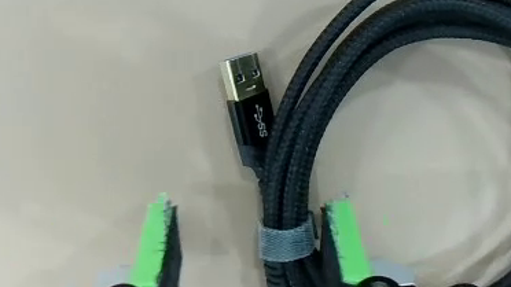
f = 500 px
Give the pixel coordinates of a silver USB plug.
(249, 100)
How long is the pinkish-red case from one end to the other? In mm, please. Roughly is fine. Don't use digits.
can't see any pinkish-red case
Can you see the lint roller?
no
